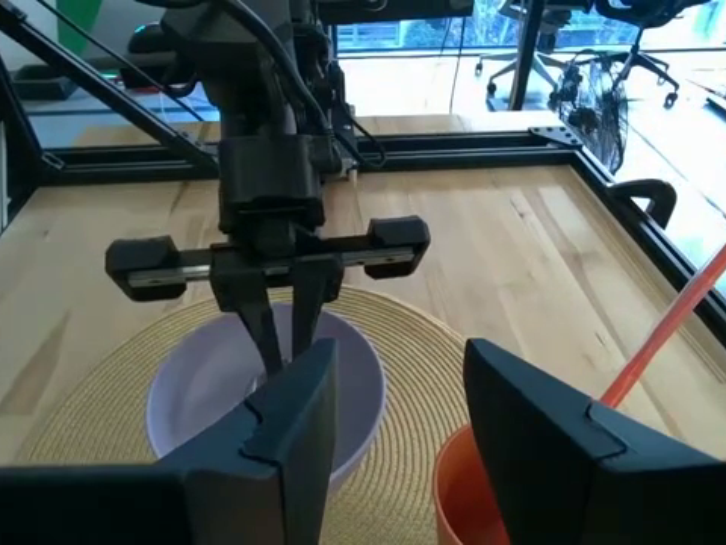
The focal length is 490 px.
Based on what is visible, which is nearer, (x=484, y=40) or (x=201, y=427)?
(x=201, y=427)

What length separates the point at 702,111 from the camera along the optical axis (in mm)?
2809

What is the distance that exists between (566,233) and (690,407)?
0.231 metres

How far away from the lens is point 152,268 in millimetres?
271

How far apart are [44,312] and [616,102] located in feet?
9.005

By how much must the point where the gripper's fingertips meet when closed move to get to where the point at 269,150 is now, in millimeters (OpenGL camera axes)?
(-55, 77, -126)

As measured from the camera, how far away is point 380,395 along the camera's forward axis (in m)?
0.297

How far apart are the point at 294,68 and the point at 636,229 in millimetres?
463

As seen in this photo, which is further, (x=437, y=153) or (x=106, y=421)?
(x=437, y=153)

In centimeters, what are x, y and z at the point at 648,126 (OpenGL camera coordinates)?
(154.9, 79.3, -265.3)

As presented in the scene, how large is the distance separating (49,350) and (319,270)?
0.295 meters

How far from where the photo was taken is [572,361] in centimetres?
41.8

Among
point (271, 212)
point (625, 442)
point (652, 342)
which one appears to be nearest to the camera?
point (625, 442)

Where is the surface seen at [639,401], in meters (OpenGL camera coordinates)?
(0.219, -0.102, -0.387)

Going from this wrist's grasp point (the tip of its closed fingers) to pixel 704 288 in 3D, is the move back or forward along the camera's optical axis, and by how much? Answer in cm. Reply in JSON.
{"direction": "forward", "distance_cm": 9.6}

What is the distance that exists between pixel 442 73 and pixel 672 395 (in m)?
3.082

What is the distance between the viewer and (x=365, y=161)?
0.637 m

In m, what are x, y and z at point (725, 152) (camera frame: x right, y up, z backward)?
(1.799, 0.597, -2.421)

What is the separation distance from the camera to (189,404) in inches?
12.88

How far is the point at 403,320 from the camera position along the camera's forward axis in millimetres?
450

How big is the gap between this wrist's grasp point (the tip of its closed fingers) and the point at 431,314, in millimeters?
355

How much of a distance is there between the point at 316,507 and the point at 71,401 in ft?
1.219

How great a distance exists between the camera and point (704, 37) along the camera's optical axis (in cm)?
337.2

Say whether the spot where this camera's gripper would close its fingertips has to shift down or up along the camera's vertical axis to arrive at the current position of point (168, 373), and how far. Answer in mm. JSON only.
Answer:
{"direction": "down", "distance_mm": 46}

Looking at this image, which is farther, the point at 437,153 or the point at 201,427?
the point at 437,153

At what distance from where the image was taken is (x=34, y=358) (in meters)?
0.412

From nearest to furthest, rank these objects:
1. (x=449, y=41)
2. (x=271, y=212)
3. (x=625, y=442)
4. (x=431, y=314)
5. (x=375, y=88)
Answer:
(x=625, y=442) → (x=271, y=212) → (x=431, y=314) → (x=375, y=88) → (x=449, y=41)
